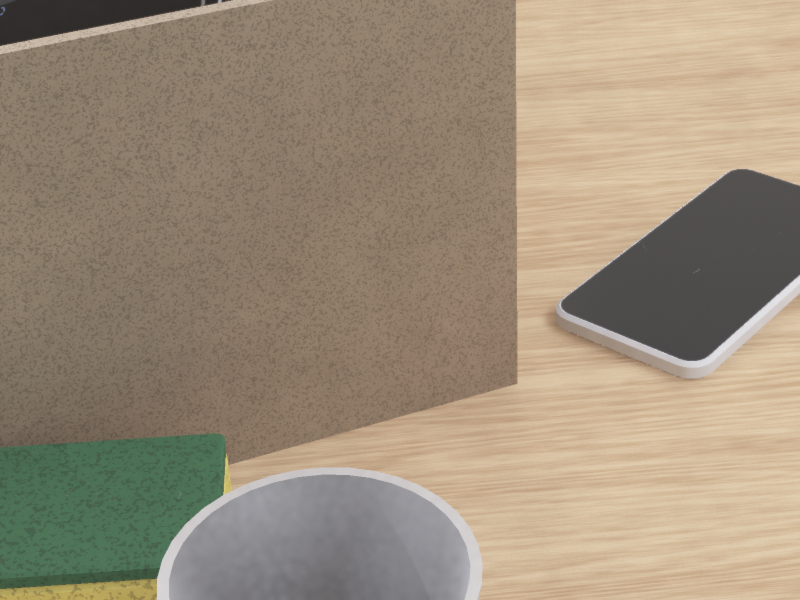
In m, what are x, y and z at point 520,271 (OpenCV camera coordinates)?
(0.050, -0.012, 0.680)

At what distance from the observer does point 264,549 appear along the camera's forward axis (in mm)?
445

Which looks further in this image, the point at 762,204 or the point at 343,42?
the point at 762,204

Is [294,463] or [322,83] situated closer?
[322,83]

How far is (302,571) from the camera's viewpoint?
45.2 cm

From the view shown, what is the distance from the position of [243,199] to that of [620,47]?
37.6cm

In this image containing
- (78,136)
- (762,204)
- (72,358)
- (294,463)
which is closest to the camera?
(78,136)

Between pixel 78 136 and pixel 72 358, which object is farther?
pixel 72 358

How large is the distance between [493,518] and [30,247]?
17.7 cm

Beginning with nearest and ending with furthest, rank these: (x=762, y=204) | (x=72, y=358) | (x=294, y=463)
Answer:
(x=72, y=358) → (x=294, y=463) → (x=762, y=204)

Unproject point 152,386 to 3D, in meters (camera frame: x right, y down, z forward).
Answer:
(-0.083, 0.029, 0.554)

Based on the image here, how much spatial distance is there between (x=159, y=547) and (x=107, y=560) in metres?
0.02

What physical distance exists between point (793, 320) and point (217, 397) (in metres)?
0.23

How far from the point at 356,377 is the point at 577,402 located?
0.274ft

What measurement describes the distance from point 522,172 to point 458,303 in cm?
17.7

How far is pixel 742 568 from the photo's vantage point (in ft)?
1.74

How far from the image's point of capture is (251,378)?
0.57 meters

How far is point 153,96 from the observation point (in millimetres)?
500

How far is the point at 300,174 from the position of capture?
1.752 feet

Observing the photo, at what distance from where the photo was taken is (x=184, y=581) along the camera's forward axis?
1.380ft

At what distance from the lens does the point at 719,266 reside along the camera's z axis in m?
0.66

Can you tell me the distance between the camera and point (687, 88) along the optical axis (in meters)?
0.81

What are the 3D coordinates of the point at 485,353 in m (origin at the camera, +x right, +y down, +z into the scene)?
(0.031, 0.020, 0.603)
